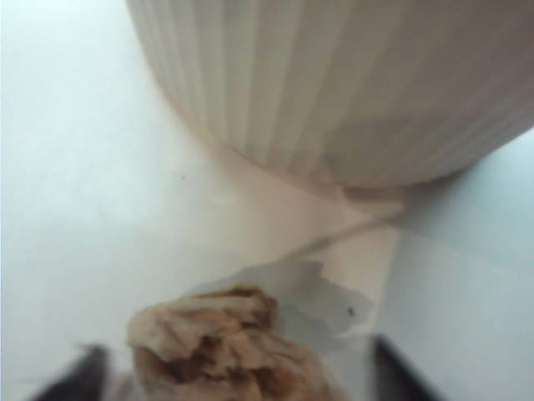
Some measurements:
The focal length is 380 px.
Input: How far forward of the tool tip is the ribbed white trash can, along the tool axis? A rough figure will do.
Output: roughly 3 cm
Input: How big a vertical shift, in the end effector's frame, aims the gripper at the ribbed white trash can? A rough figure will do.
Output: up by 6 cm
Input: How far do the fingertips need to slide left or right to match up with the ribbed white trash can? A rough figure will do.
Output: right by 3 cm
